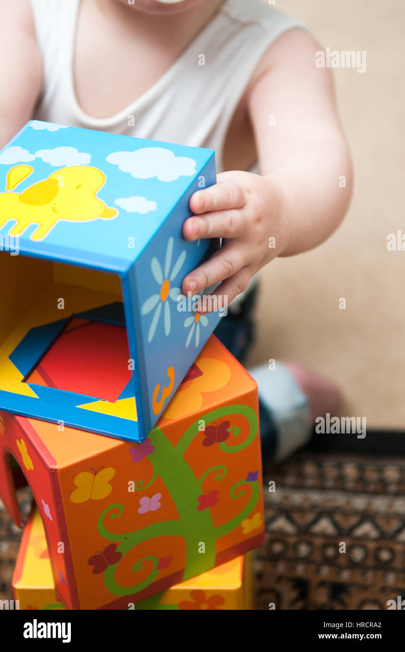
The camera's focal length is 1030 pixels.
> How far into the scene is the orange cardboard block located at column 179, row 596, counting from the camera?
64.6 centimeters
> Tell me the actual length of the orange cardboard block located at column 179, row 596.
15.0 centimeters
